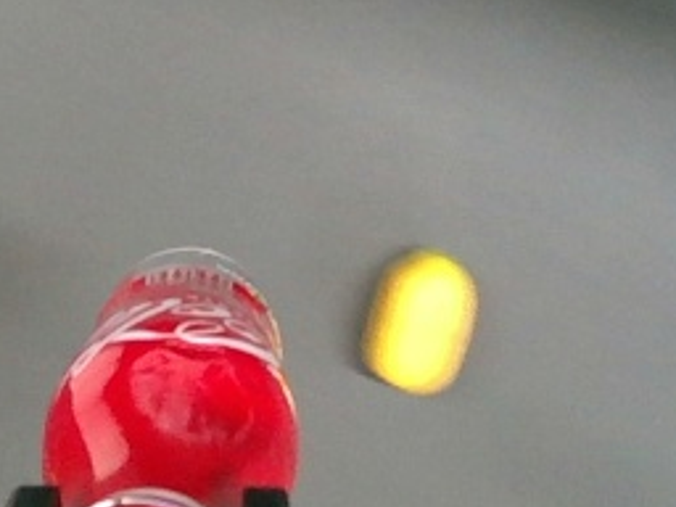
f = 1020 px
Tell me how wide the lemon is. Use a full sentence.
Side to side, the width of the lemon is about 6.2 cm.
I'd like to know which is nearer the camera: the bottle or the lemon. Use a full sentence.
When the bottle and the lemon are compared by distance to the camera, the closer is the bottle.
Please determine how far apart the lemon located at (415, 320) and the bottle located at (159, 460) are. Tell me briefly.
Straight-line distance, the lemon to the bottle: 46.3 cm.
